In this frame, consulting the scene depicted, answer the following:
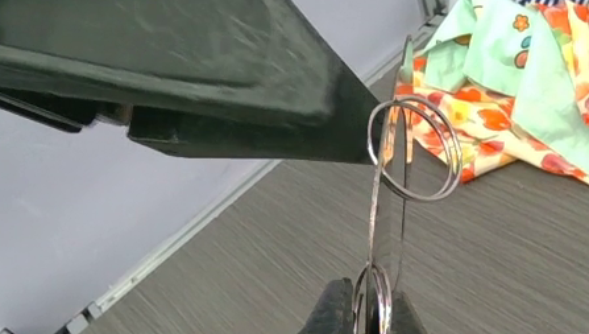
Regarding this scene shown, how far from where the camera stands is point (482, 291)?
0.477 m

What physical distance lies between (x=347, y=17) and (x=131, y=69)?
0.742 meters

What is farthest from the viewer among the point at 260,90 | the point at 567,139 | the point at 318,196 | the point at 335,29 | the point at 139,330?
the point at 335,29

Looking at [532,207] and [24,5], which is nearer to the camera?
[24,5]

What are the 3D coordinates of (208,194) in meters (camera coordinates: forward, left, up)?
(0.788, 0.111, -0.038)

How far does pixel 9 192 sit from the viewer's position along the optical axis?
65.2 cm

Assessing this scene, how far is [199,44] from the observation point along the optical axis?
0.110 meters

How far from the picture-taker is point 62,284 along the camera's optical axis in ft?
2.363

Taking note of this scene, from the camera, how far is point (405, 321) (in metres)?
0.111

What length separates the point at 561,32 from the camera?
0.539 meters

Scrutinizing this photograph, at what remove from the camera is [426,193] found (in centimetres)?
59.0

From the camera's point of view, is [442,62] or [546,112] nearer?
[546,112]

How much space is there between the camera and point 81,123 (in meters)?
0.161

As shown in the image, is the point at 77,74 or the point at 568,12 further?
the point at 568,12

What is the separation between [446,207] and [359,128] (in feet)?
1.471

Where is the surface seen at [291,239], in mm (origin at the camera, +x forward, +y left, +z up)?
(620, 1, -79)

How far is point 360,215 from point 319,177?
91 millimetres

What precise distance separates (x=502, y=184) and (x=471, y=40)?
6.35 inches

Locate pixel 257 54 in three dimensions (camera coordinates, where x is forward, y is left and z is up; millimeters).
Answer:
(107, 6, 20)

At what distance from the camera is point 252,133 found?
15.2cm

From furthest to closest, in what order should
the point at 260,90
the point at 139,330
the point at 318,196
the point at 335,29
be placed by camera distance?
the point at 335,29 > the point at 318,196 > the point at 139,330 > the point at 260,90

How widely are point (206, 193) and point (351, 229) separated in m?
0.262

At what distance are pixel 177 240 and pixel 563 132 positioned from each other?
1.515ft
